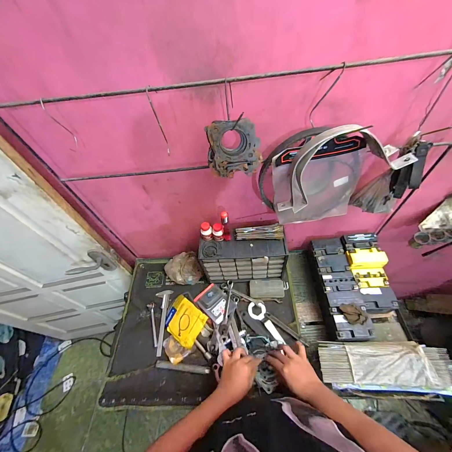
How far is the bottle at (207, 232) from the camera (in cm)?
75.2
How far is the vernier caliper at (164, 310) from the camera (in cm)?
82.2
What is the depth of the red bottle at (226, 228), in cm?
72.1
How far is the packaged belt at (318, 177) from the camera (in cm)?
56.8
